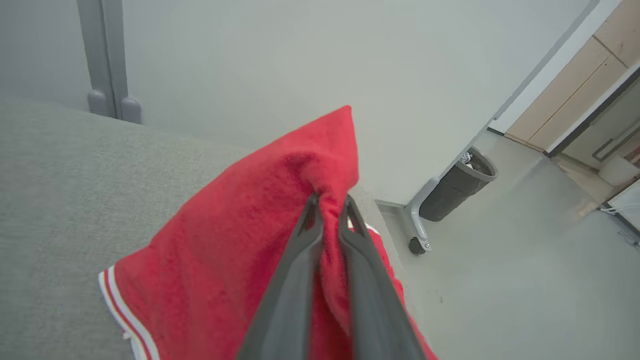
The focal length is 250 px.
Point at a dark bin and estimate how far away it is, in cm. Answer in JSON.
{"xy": [463, 181], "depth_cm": 100.7}
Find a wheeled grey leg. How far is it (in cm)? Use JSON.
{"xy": [412, 208], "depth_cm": 97.4}
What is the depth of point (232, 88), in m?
0.59
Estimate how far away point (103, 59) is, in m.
0.51
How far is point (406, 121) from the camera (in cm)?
73.1
